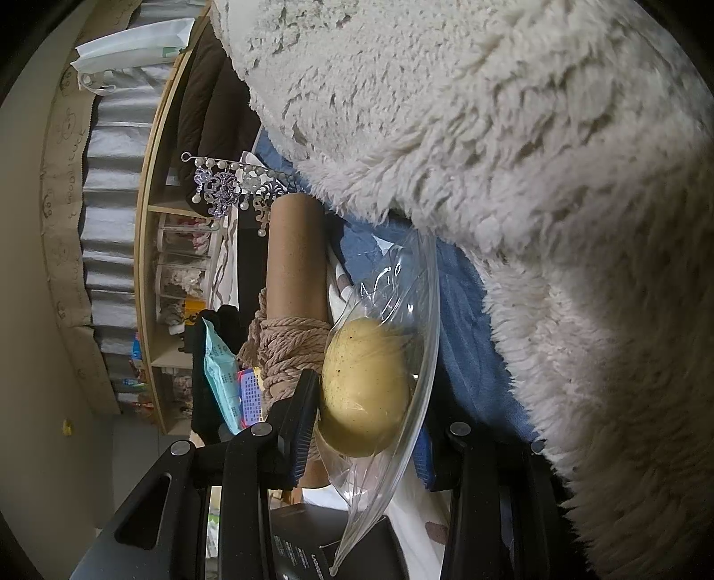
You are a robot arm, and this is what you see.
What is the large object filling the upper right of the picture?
It is something covered in fluffy, off-white, fur-like material.
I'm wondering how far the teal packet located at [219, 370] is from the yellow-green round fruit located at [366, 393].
Roughly 0.234 metres
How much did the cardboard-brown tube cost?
The photo doesn't show a price for the tube, so I can't tell.
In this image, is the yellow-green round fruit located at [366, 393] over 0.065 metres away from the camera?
Yes
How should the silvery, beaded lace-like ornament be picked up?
Gently, without snagging or bending it.
